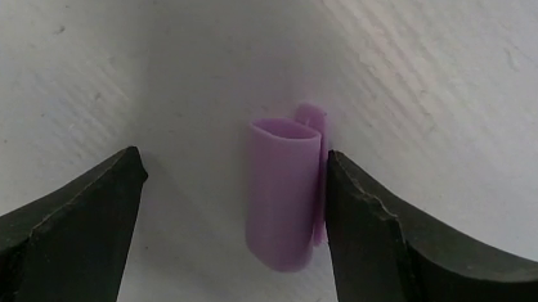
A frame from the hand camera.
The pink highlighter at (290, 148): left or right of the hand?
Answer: right
